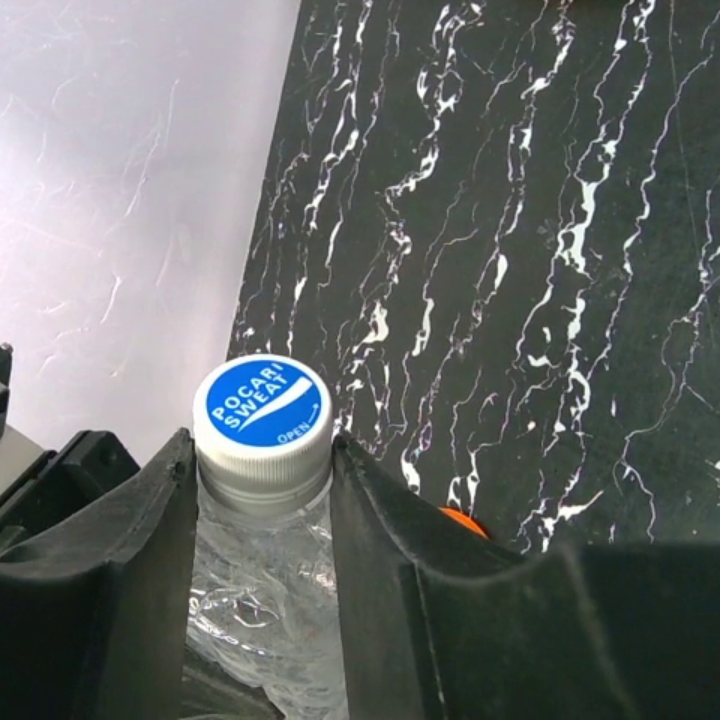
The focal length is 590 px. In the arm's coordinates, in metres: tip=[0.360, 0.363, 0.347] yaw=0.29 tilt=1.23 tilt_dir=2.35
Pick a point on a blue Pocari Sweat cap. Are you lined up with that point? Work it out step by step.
Blue Pocari Sweat cap: at (261, 413)
Going straight down, the gripper lands at: (707, 438)
Offset right in the picture ≈ 0.016 m (as if seen from straight overhead; perspective puts the point's pixel left of the landing spot)
Offset up in the picture ≈ 0.007 m
Picture right, in the arm's axes = (cos(yaw), sin(yaw)) = (cos(0.29), sin(0.29)) = (0.958, 0.286)
Picture up, in the arm's axes = (-sin(yaw), cos(yaw)) = (-0.286, 0.958)
Move = offset right × picture right + offset up × picture up = 0.016 × (0.958, 0.286) + 0.007 × (-0.286, 0.958) = (0.013, 0.011) m
Goal = tip + move = (0.360, 0.363) + (0.013, 0.011) = (0.373, 0.374) m
Distance to move = √(0.013² + 0.011²) = 0.017 m
Lined up (within 0.02 m)? 0.017 < 0.02, so yes
